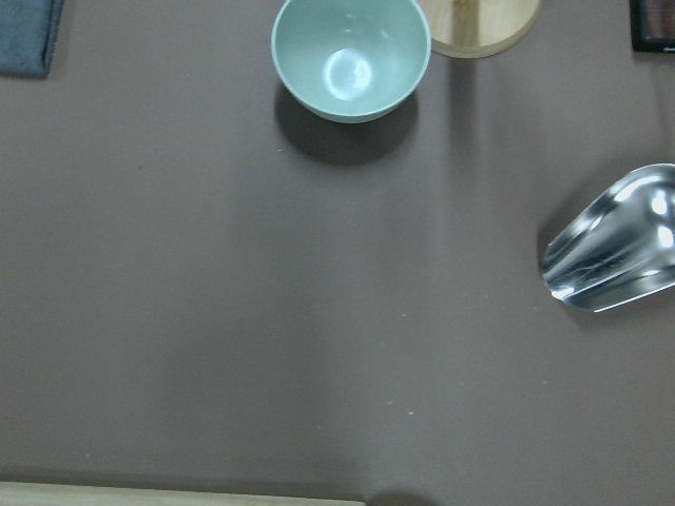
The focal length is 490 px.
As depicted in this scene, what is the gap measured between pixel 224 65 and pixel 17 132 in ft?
0.674

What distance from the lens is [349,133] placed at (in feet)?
1.497

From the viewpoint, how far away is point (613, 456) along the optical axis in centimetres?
40.8

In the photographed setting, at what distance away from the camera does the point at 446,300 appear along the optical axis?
43.1cm

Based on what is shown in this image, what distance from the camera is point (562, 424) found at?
0.413 meters

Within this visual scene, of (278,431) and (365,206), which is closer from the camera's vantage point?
(278,431)

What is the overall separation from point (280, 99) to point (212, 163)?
0.290 ft

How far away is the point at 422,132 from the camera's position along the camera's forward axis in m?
0.455

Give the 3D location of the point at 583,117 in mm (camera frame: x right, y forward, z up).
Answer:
(229, 455, 125)

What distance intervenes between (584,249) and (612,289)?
40mm

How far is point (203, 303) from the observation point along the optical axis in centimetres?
43.4

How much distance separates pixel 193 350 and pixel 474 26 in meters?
0.396

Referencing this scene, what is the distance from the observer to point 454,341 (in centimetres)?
42.5

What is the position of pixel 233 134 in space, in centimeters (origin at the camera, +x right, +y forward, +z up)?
(-9.9, 45.8, 11.0)

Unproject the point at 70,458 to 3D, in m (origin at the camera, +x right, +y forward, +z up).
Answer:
(-0.229, 0.415, -0.177)

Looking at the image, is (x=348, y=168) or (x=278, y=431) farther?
(x=348, y=168)

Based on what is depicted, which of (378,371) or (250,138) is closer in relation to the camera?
(378,371)

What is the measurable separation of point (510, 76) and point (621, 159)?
12.8cm

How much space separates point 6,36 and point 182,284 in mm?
299

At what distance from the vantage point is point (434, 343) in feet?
1.395

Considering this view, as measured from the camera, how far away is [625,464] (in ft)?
1.336
